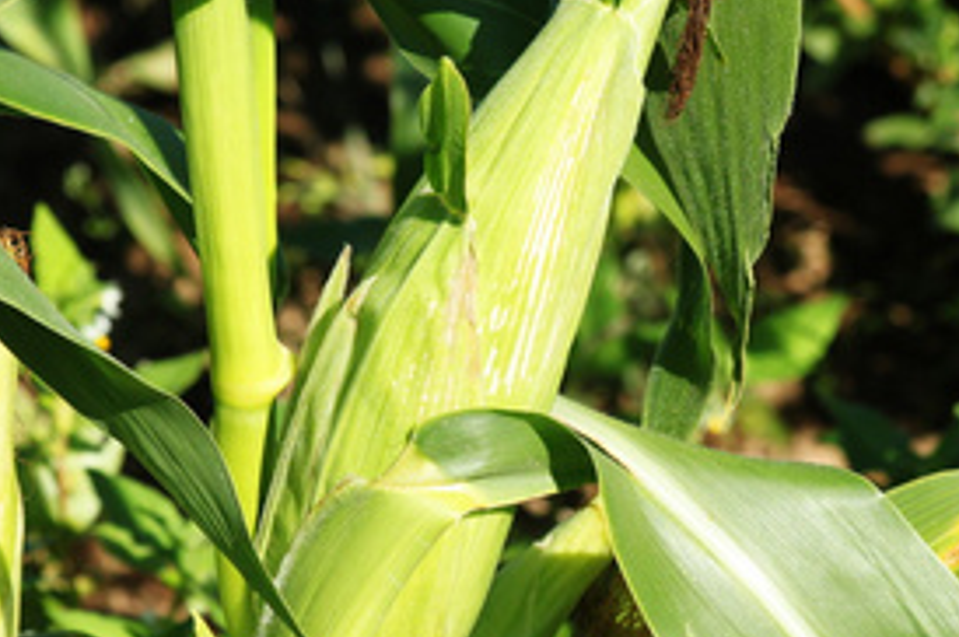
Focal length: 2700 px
Tell me how wide the green husk leaf seen at 446,138 is. (Unit: centimeters)
1.1 cm
Next, the distance between the corn husk seen at 446,355 and the green husk leaf seen at 446,138.
A: 6.2 cm
B: 10.1 cm
A: 6.2 cm
What's the distance to the corn husk seen at 446,355 from the camera position?
A: 36.5 cm
B: 74.0 cm
B: 74.0 cm
